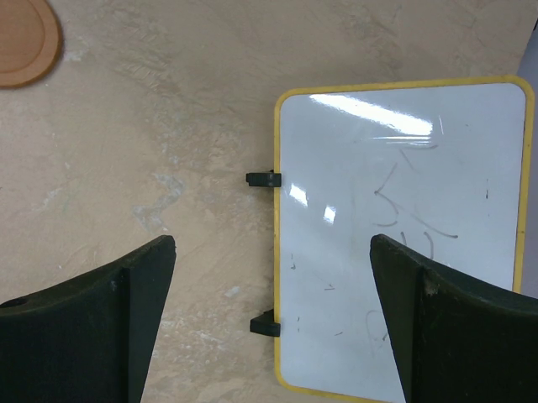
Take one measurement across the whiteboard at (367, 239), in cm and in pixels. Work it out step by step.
Actual size ~ 20.4 cm
Opposite edges: (276, 239), (516, 239)
Size in pixels = 516 - 276 = 240 px
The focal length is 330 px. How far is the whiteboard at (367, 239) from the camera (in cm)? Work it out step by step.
Distance = focal length * actual size / size in pixels = 330 * 20.4 / 240 = 28.0 cm
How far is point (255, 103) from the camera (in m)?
0.33
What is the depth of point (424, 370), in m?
0.10
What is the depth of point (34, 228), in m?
0.28
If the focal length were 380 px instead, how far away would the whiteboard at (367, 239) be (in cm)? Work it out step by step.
Distance = focal length * actual size / size in pixels = 380 * 20.4 / 240 = 32.3 cm
